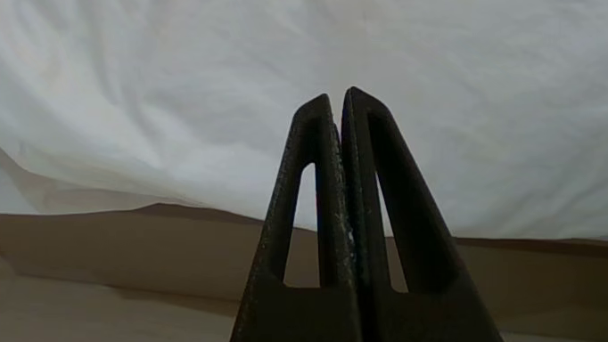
**Question:** Say whether point (290,23) is located less than 10 centimetres from the camera that shot this. True or false?
**Answer:** false

**Question:** Say whether point (139,146) is located less than 20 centimetres from the camera that shot this. True or false?
**Answer:** false

**Question:** Say whether point (464,74) is located less than 10 centimetres from the camera that shot this. True or false?
**Answer:** false

**Question:** Say whether point (268,101) is located less than 80 centimetres from the camera that shot this. True or false?
**Answer:** true

